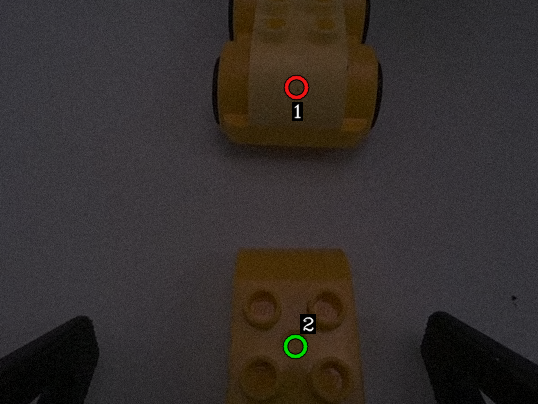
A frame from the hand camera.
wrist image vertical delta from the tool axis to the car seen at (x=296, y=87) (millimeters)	57 up
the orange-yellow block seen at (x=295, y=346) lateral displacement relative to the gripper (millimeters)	8 right
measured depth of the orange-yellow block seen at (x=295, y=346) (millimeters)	84
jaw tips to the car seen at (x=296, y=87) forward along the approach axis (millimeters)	49
